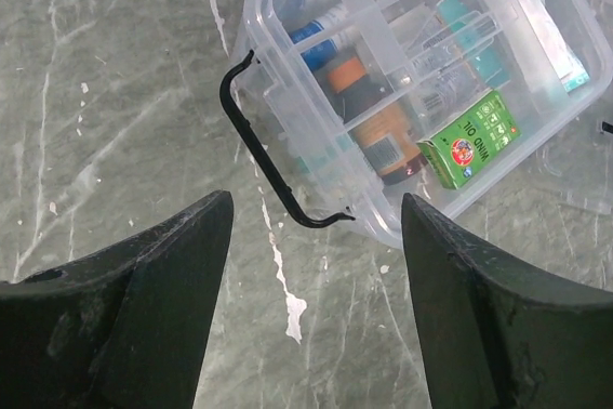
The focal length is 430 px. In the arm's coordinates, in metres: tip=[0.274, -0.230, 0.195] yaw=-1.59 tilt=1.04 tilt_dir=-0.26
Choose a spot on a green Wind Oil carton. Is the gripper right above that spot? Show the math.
Green Wind Oil carton: at (465, 146)
Spot straight below the gripper: (247, 205)
Error right in the image ≈ 0.099 m
Error up in the image ≈ 0.033 m
Image right, in the arm's axes = (cos(yaw), sin(yaw)) = (cos(-1.59), sin(-1.59)) = (-0.019, -1.000)
Image up, in the arm's axes = (-sin(yaw), cos(yaw)) = (1.000, -0.019)
Move = error right × image right + error up × image up = 0.099 × (-0.019, -1.000) + 0.033 × (1.000, -0.019) = (0.031, -0.100) m
Target = tip + move = (0.274, -0.230) + (0.031, -0.100) = (0.305, -0.330) m
Distance to move = √(0.031² + (-0.100)²) = 0.105 m
Lined up (within 0.02 m)? 0.105 ≥ 0.02, so no
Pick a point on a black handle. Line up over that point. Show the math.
Black handle: at (284, 193)
Spot straight below the gripper: (247, 205)
Error right in the image ≈ 0.010 m
Error up in the image ≈ 0.007 m
Image right, in the arm's axes = (cos(yaw), sin(yaw)) = (cos(-1.59), sin(-1.59)) = (-0.019, -1.000)
Image up, in the arm's axes = (-sin(yaw), cos(yaw)) = (1.000, -0.019)
Move = error right × image right + error up × image up = 0.010 × (-0.019, -1.000) + 0.007 × (1.000, -0.019) = (0.007, -0.010) m
Target = tip + move = (0.274, -0.230) + (0.007, -0.010) = (0.281, -0.240) m
Distance to move = √(0.007² + (-0.010)²) = 0.012 m
Lined up to begin with (within 0.02 m)? 0.012 < 0.02, so yes
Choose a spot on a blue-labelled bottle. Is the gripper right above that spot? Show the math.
Blue-labelled bottle: at (323, 52)
Spot straight below the gripper: (247, 205)
Error right in the image ≈ 0.048 m
Error up in the image ≈ 0.114 m
Image right, in the arm's axes = (cos(yaw), sin(yaw)) = (cos(-1.59), sin(-1.59)) = (-0.019, -1.000)
Image up, in the arm's axes = (-sin(yaw), cos(yaw)) = (1.000, -0.019)
Move = error right × image right + error up × image up = 0.048 × (-0.019, -1.000) + 0.114 × (1.000, -0.019) = (0.113, -0.050) m
Target = tip + move = (0.274, -0.230) + (0.113, -0.050) = (0.387, -0.280) m
Distance to move = √(0.113² + (-0.050)²) = 0.124 m
Lined up (within 0.02 m)? 0.124 ≥ 0.02, so no
